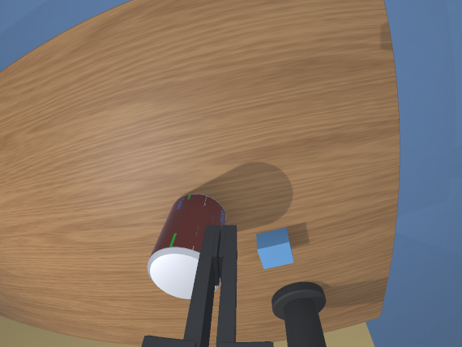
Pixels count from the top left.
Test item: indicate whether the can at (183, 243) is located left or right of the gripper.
left
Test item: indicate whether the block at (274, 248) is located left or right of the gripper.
right
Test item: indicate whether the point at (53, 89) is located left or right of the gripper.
left
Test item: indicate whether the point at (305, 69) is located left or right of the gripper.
right
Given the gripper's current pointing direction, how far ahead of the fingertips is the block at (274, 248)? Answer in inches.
6.0
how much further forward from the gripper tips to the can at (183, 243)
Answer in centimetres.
8.4
